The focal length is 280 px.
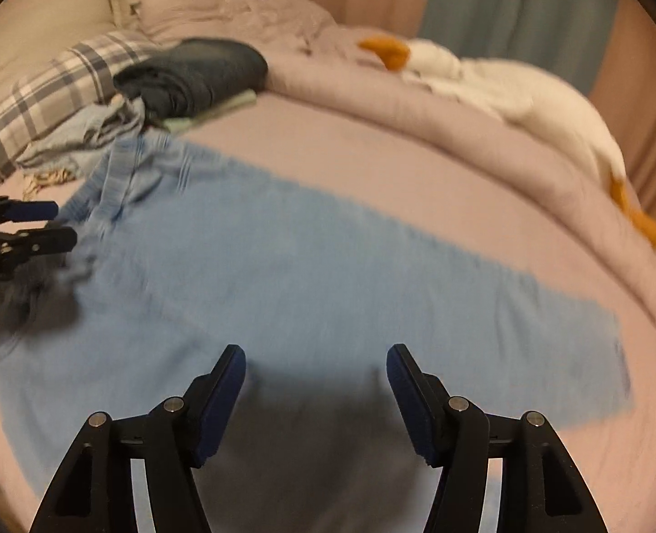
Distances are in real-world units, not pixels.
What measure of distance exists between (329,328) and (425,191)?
21.2cm

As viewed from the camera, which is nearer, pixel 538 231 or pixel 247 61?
pixel 538 231

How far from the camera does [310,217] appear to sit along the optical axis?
0.23 m

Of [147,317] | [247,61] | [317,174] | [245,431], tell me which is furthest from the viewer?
[247,61]

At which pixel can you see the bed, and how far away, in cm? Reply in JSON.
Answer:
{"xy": [366, 157], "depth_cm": 32.9}

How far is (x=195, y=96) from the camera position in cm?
30.6

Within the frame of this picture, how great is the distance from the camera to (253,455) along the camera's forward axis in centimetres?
11.7

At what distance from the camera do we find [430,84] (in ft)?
1.36

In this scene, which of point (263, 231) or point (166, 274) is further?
point (263, 231)

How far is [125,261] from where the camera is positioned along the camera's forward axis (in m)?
0.17

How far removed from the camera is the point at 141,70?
11.06 inches

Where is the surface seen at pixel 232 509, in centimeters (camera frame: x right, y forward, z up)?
(-4.7, 9.5, -12.2)

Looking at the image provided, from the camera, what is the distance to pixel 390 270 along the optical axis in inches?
8.43

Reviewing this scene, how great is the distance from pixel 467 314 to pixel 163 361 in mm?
216

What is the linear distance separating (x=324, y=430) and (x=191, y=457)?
0.09 m

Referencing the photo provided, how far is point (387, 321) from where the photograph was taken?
0.18 metres

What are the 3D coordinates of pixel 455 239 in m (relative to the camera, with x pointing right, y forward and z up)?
(0.125, 0.255, 0.028)

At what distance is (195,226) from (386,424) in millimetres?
195
